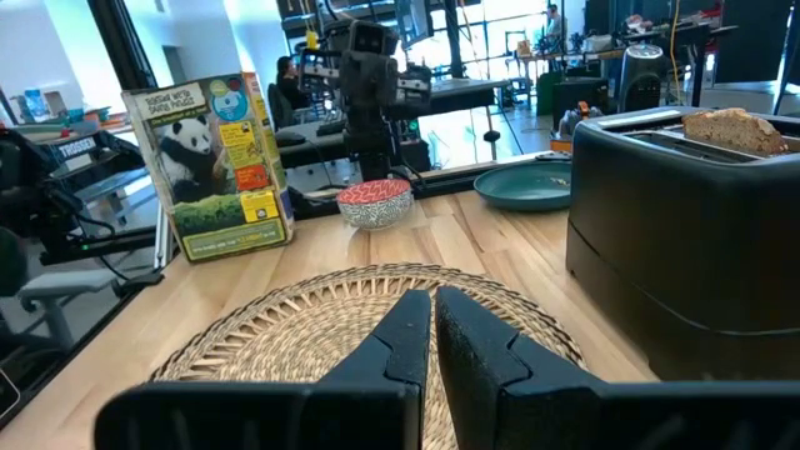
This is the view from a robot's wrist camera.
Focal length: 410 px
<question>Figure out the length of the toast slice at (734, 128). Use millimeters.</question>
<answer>73</answer>
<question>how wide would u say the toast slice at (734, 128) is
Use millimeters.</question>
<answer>26</answer>
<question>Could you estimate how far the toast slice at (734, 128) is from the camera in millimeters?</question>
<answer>270</answer>
